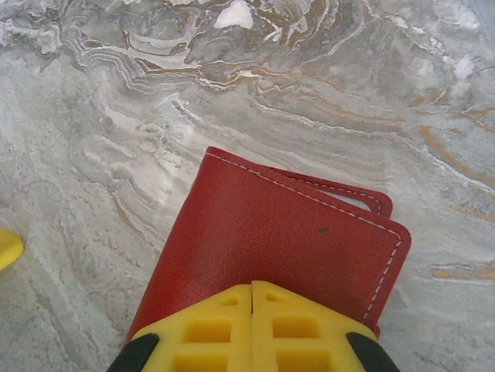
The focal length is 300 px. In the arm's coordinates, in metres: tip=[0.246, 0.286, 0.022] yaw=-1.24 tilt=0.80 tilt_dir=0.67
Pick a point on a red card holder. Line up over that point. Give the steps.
Red card holder: at (286, 233)
Where the gripper would land: (259, 299)
Offset right in the image ≈ 0.013 m
Offset up in the image ≈ 0.019 m
Image right, in the arm's axes = (cos(yaw), sin(yaw)) = (cos(-1.24), sin(-1.24)) = (0.325, -0.946)
Image up, in the arm's axes = (-sin(yaw), cos(yaw)) = (0.946, 0.325)
Move = offset right * image right + offset up * image up = 0.013 * (0.325, -0.946) + 0.019 * (0.946, 0.325) = (0.022, -0.006) m
New position = tip + move = (0.246, 0.286) + (0.022, -0.006) = (0.268, 0.280) m
Length of the move = sqrt(0.022^2 + (-0.006)^2) = 0.023 m
Lined up to begin with (within 0.02 m)? 0.023 >= 0.02, so no
